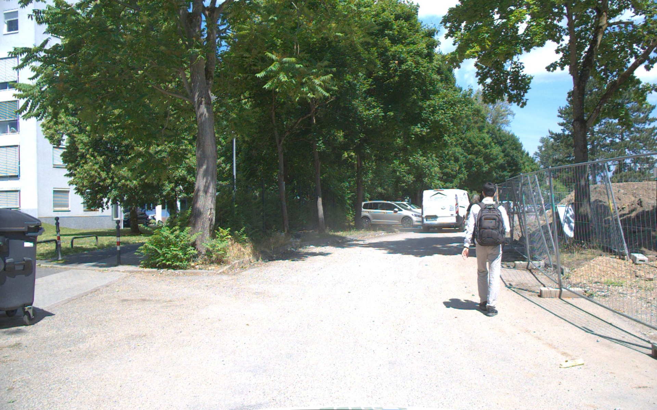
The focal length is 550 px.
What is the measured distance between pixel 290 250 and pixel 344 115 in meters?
7.60

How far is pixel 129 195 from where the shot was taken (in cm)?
2698

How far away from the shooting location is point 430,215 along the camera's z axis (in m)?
25.8

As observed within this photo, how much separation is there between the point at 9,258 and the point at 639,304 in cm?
845

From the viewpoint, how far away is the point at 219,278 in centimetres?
1120

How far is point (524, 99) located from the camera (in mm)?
16933

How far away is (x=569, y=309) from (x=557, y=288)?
42.7 inches

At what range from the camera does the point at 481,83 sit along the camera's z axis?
55.7ft

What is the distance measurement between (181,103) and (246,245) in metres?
4.57

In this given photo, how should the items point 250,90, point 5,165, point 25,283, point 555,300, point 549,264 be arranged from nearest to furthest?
point 25,283, point 555,300, point 549,264, point 250,90, point 5,165

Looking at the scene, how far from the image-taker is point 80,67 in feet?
40.7

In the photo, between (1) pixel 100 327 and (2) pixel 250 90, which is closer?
(1) pixel 100 327

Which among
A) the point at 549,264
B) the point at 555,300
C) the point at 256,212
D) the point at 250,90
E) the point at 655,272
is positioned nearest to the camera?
the point at 555,300

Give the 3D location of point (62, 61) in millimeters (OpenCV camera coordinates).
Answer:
(-6507, -3206, 13257)

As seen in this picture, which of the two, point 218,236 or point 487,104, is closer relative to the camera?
point 218,236

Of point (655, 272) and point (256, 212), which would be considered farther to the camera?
point (256, 212)

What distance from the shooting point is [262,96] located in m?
17.8

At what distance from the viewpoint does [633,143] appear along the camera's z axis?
63877 mm

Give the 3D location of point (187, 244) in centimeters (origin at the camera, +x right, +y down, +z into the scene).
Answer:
(-321, 89, 1209)

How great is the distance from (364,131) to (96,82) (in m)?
13.5

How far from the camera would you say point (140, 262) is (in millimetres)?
13927

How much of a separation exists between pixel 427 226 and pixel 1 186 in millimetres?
32069

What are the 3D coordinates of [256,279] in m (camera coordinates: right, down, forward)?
(-1.57, 1.50, 11.20)
